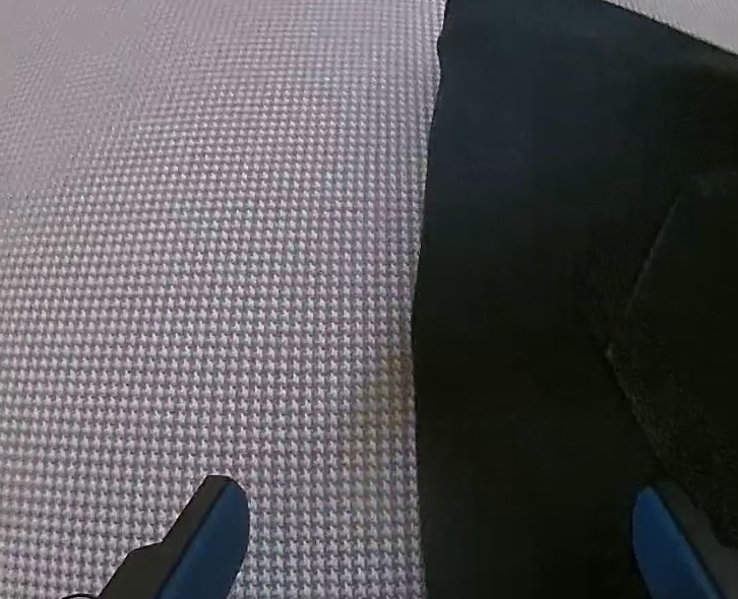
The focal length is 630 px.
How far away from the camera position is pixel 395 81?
7.87 inches

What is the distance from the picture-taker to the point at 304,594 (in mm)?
127

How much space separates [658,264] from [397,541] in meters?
0.088

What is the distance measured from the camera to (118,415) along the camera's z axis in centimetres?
14.3

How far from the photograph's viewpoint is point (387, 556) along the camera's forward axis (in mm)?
132

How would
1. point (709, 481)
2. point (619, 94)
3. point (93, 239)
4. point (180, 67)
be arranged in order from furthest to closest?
point (180, 67)
point (93, 239)
point (619, 94)
point (709, 481)

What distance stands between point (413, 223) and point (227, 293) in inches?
2.14

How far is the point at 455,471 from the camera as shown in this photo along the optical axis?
0.406 feet

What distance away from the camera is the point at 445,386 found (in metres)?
0.132

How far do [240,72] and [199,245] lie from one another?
0.225ft

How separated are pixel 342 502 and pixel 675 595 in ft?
0.258

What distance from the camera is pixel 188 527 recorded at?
99 mm

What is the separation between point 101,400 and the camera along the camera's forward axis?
0.144m

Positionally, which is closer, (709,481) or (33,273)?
(709,481)

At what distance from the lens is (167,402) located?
0.146 metres

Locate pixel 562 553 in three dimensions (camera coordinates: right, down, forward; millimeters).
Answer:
(37, 50, 112)

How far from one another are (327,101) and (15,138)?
0.106 m

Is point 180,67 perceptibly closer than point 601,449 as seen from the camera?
No

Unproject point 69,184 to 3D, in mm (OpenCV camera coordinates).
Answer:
(-91, -35, 173)

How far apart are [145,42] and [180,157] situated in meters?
0.060

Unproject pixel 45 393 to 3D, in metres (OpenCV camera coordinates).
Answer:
(-0.084, 0.023, 0.144)

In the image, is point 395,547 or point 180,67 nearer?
point 395,547

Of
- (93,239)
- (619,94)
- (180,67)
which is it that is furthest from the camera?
(180,67)
